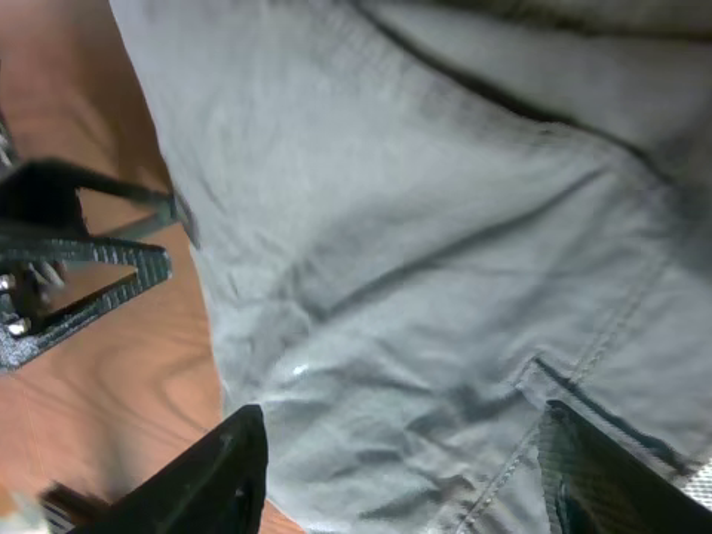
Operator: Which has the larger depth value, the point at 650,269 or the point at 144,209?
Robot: the point at 144,209
